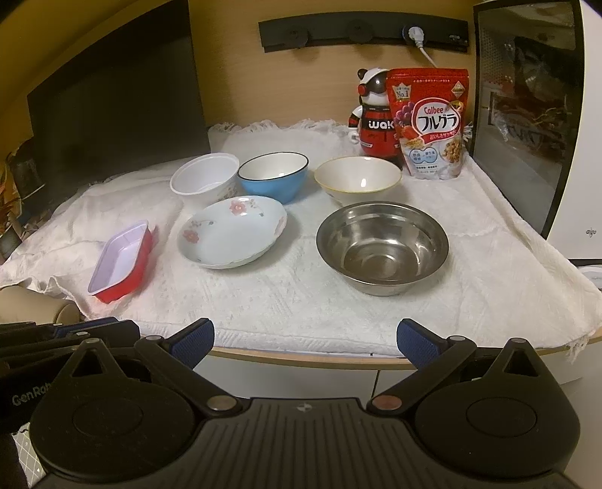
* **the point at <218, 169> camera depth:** 61.8 cm
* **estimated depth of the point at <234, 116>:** 70.3 cm
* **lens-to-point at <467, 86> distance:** 44.2 cm
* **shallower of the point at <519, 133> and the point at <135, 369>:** the point at <135, 369>
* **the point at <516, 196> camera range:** 37.9 cm
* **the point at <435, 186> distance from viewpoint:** 54.2 cm
